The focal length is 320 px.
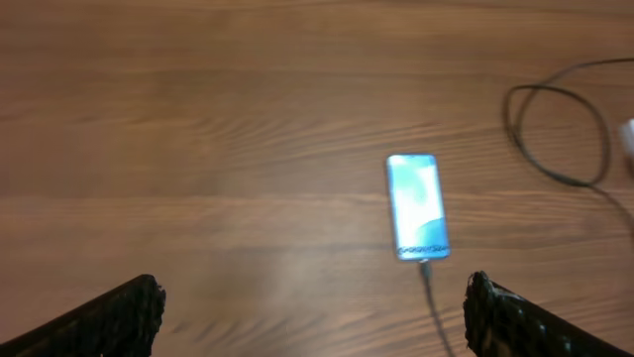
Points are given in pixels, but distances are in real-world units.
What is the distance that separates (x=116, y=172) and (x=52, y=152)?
9.4 centimetres

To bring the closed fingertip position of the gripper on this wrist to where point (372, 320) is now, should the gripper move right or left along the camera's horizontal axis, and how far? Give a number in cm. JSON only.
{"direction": "right", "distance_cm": 7.5}

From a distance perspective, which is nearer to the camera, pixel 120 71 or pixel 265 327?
pixel 265 327

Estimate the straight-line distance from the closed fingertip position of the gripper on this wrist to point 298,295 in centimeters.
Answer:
35.5

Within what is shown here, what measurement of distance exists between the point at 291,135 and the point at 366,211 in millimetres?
161

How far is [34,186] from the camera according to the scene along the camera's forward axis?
16.91 inches

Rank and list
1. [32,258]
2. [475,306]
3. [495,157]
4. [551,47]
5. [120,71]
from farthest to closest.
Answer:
[551,47]
[495,157]
[120,71]
[32,258]
[475,306]

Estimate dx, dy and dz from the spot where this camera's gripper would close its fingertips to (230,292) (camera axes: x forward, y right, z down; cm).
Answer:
(32.5, -11.4, 11.4)

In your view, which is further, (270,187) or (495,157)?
(495,157)

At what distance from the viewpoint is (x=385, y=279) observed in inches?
17.66

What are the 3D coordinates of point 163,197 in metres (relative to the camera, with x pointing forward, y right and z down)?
(0.446, -0.214, 0.026)

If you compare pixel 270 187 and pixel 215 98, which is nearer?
pixel 270 187

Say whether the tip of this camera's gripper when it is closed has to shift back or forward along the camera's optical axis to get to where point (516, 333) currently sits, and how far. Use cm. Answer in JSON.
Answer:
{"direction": "back", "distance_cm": 2.0}

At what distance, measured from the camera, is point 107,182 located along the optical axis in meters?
0.442

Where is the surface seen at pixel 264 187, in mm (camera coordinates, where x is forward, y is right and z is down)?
(467, -77, 13)

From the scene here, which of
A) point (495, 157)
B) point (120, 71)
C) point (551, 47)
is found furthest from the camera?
point (551, 47)

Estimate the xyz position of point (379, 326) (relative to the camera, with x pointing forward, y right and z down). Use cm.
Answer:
(42.9, 8.3, 19.7)

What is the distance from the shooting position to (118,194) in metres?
0.440

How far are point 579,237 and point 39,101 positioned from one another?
2.777ft

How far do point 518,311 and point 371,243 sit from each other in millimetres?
394

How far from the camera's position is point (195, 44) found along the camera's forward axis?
1.725ft

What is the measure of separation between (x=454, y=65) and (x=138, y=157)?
1.784ft

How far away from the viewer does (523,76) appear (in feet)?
1.927

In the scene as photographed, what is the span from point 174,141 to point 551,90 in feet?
2.159

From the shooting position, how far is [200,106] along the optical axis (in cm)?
49.3

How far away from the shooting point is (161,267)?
1.374 feet

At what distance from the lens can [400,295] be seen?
0.444 m
